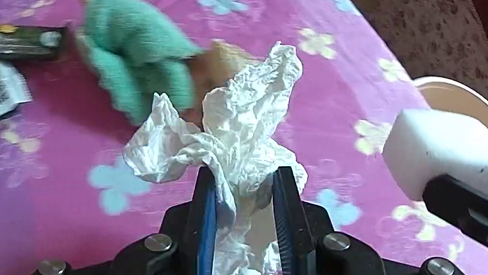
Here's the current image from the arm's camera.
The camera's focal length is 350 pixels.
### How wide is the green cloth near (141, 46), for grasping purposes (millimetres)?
about 63 mm

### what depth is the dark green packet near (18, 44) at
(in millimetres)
about 213 mm

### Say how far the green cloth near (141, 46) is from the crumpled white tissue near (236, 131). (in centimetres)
about 12.3 cm

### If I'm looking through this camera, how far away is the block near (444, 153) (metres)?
about 0.118 m

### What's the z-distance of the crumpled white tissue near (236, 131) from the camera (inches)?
about 4.5 in

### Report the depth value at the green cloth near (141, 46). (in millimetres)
about 211 mm

